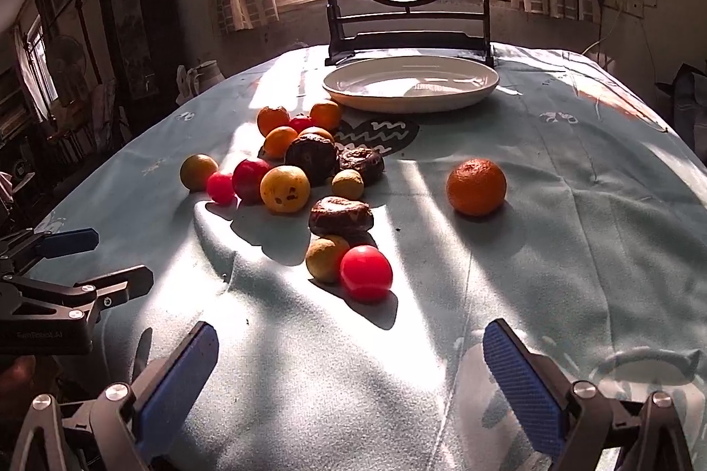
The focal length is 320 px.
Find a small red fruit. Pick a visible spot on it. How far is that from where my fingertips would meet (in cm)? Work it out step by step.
Where the fingertips would meet: at (355, 320), depth ≈ 12.9 cm
Small red fruit: at (247, 174), depth ≈ 26.4 cm
Forward = object depth - fingertip depth = 26.4 - 12.9 = 13.5 cm
Right of the fingertips ≈ -9.1 cm
Down from the fingertips ≈ -8.5 cm
Distance = √(forward² + right² + down²) = √(13.5² + (-9.1)² + (-8.5)²) = 18.4 cm
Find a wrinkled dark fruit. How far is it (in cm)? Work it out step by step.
Pixel: (343, 217)
Opposite edges: (309, 215), (372, 218)
Span in the image = √((372 - 309)² + (218 - 215)²) = 63 px
Actual span ≈ 4.0 cm
Distance from the camera = focal length · actual span / span in the image = 320 · 4.0 / 63 = 20.3 cm
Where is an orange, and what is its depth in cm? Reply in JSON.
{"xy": [477, 186], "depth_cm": 20.9}
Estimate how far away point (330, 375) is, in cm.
13.4
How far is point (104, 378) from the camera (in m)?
0.142
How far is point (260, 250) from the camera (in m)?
0.227
